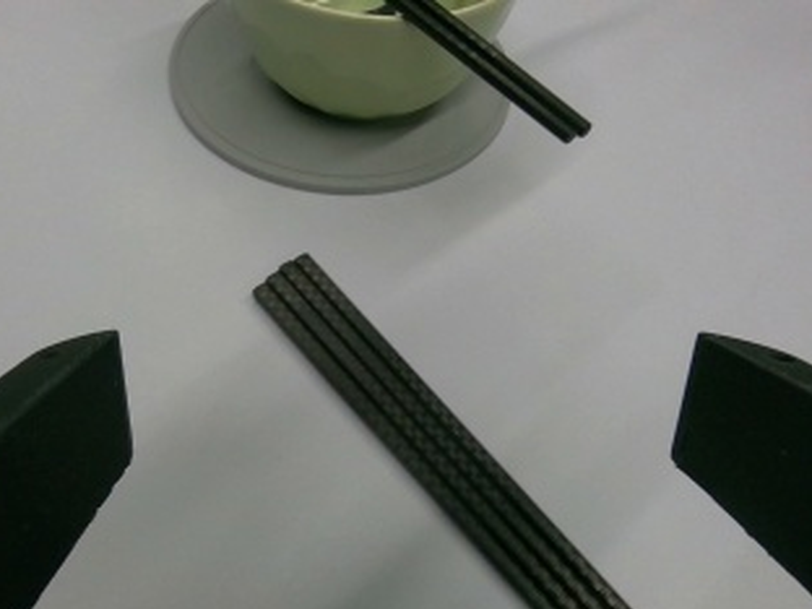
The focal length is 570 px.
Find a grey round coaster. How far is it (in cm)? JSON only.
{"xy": [308, 149], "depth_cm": 23.5}
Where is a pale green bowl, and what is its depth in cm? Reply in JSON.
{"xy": [350, 58], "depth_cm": 19.4}
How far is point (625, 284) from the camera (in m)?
0.22
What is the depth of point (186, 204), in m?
0.22
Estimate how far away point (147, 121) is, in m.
0.24
